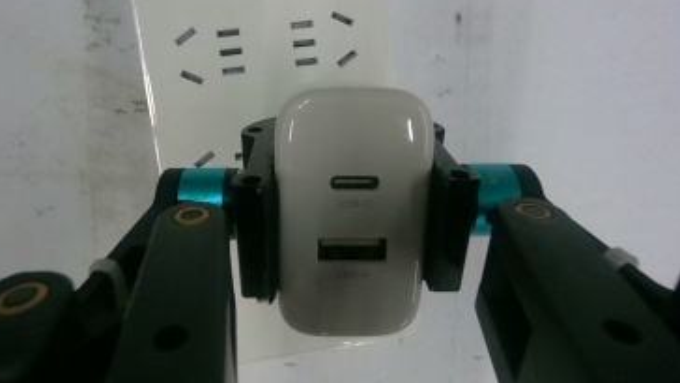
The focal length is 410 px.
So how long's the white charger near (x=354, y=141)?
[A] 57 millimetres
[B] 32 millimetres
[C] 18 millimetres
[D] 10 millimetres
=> [A]
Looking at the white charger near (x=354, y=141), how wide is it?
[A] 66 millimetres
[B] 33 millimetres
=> [B]
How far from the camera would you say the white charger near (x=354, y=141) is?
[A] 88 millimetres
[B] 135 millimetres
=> [A]
